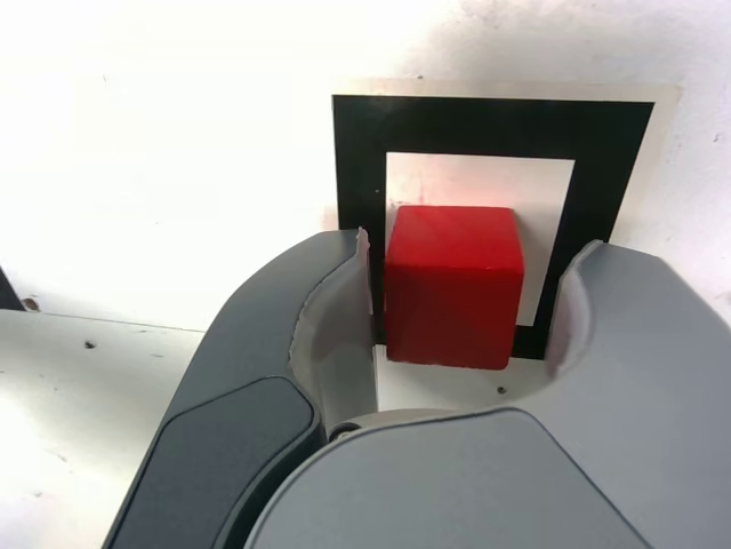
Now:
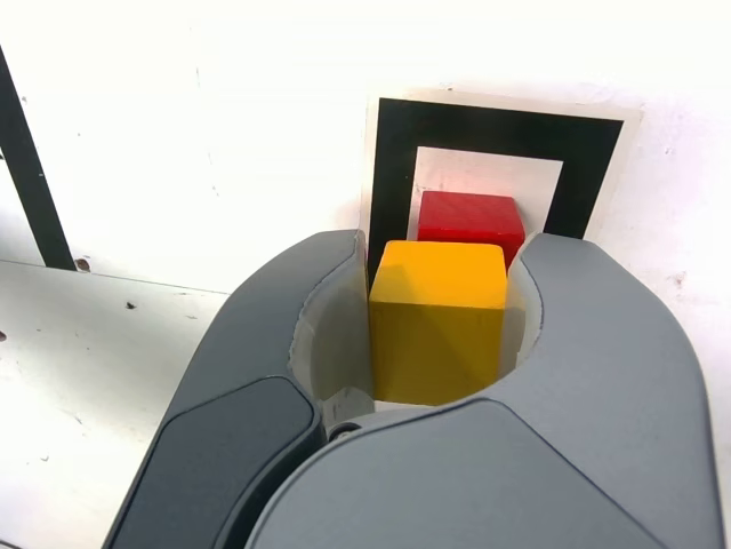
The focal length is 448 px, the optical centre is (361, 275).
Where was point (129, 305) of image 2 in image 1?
[88, 345]
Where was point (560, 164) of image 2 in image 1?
[571, 163]
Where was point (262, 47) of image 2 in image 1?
[180, 42]
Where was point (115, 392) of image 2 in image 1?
[93, 431]
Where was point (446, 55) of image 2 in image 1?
[411, 33]
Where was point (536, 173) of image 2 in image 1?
[540, 177]
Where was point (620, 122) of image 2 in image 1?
[650, 105]
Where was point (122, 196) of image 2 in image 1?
[57, 228]
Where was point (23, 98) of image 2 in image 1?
out of view
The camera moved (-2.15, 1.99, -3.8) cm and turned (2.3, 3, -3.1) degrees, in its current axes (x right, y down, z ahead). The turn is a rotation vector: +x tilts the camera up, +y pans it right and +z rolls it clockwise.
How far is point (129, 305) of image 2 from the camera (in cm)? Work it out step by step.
Same point in image 1: (88, 345)
Lens distortion: small
Without the rotation = (88, 345) rotated by (-2.3, -3, 3.1) degrees = (49, 350)
Disparity in x = 49 - 129 = -80 px
Pixels from centre = 49 - 361 = -312 px
Depth = (focal length * move right - pixels from centre * move ahead) / disparity = (448 * (-2.15) - (-312) * (-3.8)) / (-80) = (-963.2 - 1185.6) / (-80) = -2148.8 / (-80) = 26.9 cm
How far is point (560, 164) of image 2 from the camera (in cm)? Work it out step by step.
Same point in image 1: (571, 163)
Lens distortion: small
Without the rotation = (571, 163) rotated by (-2.3, -3, 3.1) degrees = (546, 195)
Disparity in y = 195 - 164 = 31 px
Pixels from centre = 195 - 275 = -80 px
Depth = (focal length * move down - pixels from centre * move ahead) / disparity = (448 * 1.99 - (-80) * (-3.8)) / 31 = (891.52 - 304) / 31 = 587.52 / 31 = 19.0 cm
